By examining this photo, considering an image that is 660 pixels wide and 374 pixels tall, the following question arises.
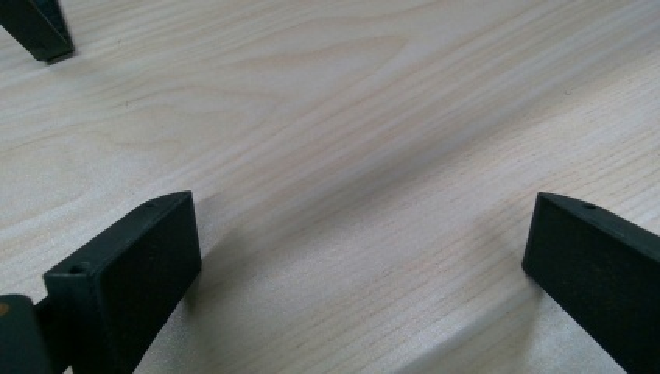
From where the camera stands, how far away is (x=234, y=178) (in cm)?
17.8

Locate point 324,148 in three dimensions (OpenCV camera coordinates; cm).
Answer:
(-0.3, -2.1, 18.6)

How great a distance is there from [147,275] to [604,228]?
0.391ft

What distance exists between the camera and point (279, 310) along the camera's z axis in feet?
0.49

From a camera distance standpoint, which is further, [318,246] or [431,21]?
[431,21]

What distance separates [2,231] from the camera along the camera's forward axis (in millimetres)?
164

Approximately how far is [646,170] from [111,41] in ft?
1.09

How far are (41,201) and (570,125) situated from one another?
0.957ft

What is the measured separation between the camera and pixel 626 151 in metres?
0.19

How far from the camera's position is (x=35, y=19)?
0.19 meters

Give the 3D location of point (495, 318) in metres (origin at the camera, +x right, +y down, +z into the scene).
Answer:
(0.072, 0.057, 0.147)

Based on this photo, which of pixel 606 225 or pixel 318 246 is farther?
pixel 318 246

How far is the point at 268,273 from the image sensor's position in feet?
0.51

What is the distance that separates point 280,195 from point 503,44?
0.607ft

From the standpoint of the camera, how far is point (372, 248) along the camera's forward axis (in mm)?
161

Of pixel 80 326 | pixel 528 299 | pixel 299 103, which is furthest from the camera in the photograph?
pixel 299 103

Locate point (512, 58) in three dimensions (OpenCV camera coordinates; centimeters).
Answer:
(12.1, -8.6, 22.3)

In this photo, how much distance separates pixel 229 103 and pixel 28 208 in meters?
0.12

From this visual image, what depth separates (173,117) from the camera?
0.20 metres

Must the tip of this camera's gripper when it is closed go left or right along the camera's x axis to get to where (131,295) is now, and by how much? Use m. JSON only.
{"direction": "left", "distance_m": 0.057}

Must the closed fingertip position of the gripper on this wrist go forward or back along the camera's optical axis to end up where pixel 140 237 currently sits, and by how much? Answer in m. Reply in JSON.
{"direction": "back", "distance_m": 0.029}

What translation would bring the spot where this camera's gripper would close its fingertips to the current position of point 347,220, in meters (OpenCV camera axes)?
(-0.001, 0.009, 0.054)

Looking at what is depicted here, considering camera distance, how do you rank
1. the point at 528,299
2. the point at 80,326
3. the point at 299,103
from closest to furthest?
the point at 80,326 < the point at 528,299 < the point at 299,103

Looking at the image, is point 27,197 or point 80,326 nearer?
point 80,326

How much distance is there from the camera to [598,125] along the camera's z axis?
0.642 ft

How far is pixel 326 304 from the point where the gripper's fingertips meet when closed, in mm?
59

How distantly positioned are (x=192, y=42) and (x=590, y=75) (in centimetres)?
26.2
